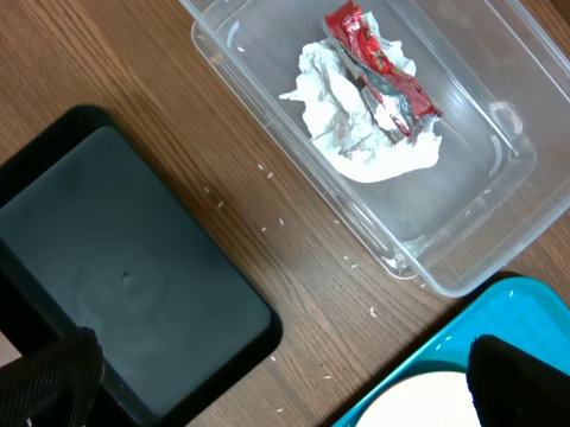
Can you see whether the surface at x=477, y=163 or the surface at x=372, y=80 is farther from the camera? -> surface at x=477, y=163
Checking: how far is the surface at x=336, y=345 from my camera right now (centimeters)? -> 37.6
does the camera sit more than 90cm from the surface at x=73, y=256 -> no
How far does the surface at x=132, y=310 lie from the point of view of this shot (centimeters)? -> 36.4
So how far away from us is the surface at x=147, y=81 in this picture (centimeters)? -> 36.9
